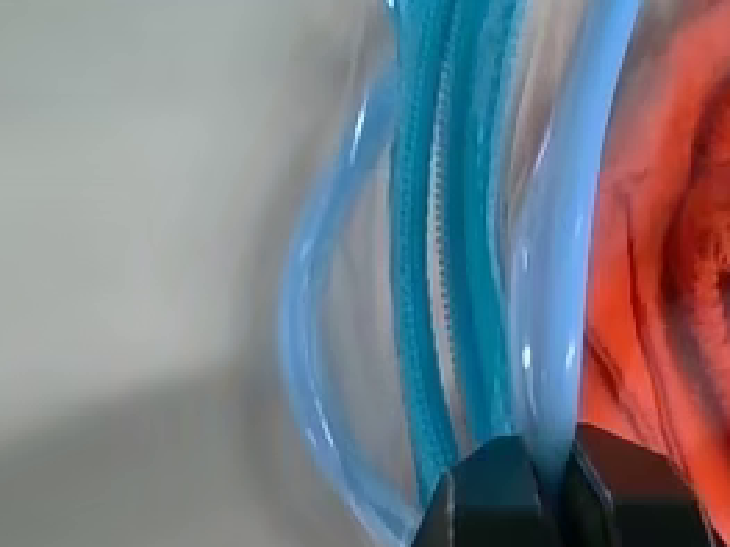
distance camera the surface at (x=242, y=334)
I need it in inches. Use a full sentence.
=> In this image, the depth of the surface at (x=242, y=334) is roughly 5.1 inches.
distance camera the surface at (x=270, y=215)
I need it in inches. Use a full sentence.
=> In this image, the depth of the surface at (x=270, y=215) is roughly 5.3 inches.
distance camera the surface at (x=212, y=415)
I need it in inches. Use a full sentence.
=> In this image, the depth of the surface at (x=212, y=415) is roughly 5.0 inches.
